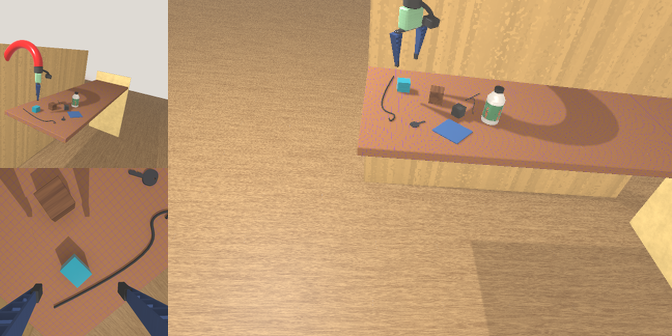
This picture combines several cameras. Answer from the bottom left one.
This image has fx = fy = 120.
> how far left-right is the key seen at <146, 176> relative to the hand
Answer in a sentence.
Measured sideways from the fingers, the position of the key seen at <146, 176> is 0.128 m to the right.
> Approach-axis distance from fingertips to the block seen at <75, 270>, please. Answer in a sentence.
The approach depth from the fingertips to the block seen at <75, 270> is about 0.068 m.
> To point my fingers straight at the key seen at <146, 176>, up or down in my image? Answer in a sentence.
In this camera frame, the fingers aim at the key seen at <146, 176> once they move up.
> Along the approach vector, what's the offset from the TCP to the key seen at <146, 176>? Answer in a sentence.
The approach depth from the fingertips to the key seen at <146, 176> is about 0.103 m.
